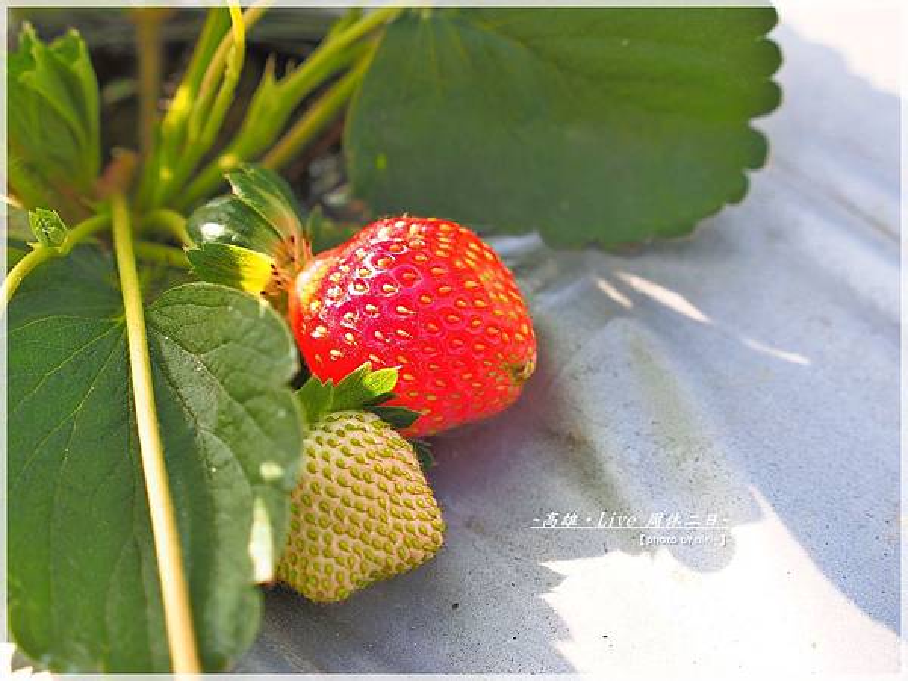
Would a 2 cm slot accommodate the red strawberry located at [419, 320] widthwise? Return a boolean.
false
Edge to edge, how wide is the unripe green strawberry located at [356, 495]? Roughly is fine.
Maybe 2 cm.
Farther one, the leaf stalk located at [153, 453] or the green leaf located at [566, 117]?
It would be the green leaf.
